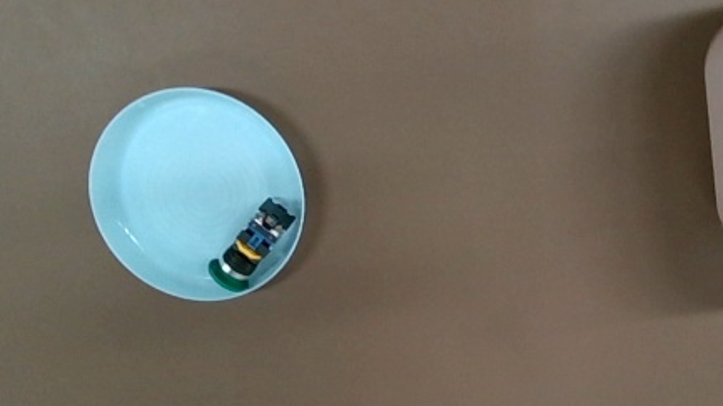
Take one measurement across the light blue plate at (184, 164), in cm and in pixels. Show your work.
True size ≈ 18.2 cm
Edges: (91, 194), (303, 194)
Size in pixels = 303 - 91 = 212 px
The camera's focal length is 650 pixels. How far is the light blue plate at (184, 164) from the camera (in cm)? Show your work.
Distance from the camera = focal length × true size / size in pixels = 650 × 18.2 / 212 = 55.8 cm
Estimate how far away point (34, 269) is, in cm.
58.9
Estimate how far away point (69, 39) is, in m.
0.54
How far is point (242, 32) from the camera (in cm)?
53.0
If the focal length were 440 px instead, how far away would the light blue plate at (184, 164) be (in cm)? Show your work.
Distance from the camera = focal length × true size / size in pixels = 440 × 18.2 / 212 = 37.8 cm
